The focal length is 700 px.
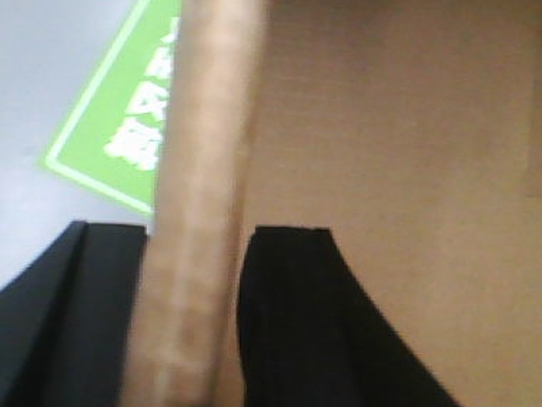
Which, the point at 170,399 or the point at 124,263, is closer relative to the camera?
the point at 170,399

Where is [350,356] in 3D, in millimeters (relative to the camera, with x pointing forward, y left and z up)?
(88, -9, -18)

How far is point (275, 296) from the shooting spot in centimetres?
9.5

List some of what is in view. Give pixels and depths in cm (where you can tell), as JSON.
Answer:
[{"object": "box", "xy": [420, 99], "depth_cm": 30.7}, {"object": "green sign", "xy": [123, 106]}]

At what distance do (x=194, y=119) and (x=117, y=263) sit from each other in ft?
0.09

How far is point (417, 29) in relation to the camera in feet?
1.02

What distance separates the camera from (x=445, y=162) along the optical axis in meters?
0.31

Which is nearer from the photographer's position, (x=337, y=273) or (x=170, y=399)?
(x=170, y=399)

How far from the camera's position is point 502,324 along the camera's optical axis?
0.31 m

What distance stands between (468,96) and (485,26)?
1.36 inches

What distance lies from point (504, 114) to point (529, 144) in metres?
0.02

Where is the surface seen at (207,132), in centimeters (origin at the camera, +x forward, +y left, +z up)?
(8.8, 0.8, 0.9)

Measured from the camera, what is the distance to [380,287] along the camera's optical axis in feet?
0.99

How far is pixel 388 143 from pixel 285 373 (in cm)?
23.0

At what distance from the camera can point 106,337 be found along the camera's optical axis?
0.291 ft

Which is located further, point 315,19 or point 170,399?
point 315,19

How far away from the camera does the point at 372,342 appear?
0.296 ft

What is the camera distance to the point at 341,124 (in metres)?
0.30
